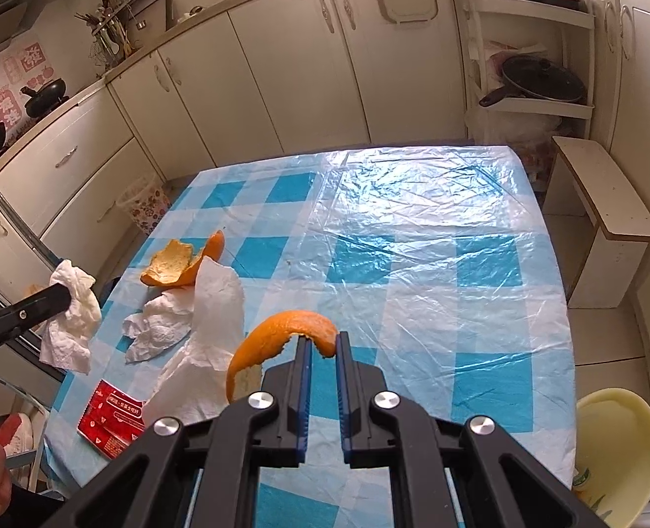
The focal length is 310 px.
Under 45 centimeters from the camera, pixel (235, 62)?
no

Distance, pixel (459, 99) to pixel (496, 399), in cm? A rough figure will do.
Looks like 102 centimeters.

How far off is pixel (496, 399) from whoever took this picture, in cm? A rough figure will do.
That's 16 centimeters.

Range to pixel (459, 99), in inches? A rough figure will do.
34 inches or so.

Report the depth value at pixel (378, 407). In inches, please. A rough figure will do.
Estimated at 3 inches.

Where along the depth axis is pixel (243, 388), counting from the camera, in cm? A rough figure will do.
13 centimeters or so.

